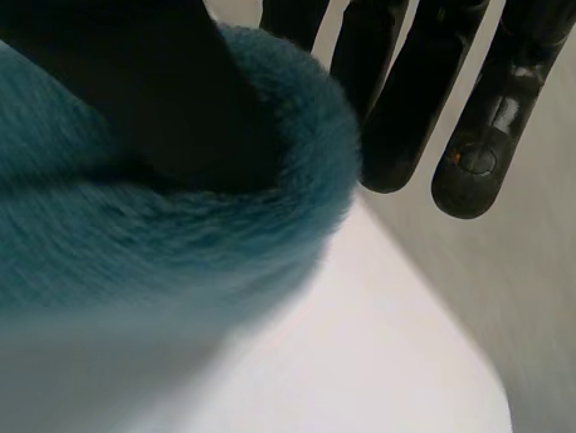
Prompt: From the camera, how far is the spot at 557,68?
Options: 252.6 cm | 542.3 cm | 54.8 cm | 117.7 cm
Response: 54.8 cm

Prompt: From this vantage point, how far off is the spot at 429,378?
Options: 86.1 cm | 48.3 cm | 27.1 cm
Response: 48.3 cm

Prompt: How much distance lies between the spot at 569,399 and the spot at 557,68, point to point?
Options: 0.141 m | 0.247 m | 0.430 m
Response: 0.430 m

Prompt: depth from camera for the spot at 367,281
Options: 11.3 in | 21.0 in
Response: 21.0 in

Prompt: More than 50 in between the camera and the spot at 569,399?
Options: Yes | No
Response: No

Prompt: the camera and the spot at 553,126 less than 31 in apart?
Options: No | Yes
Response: Yes

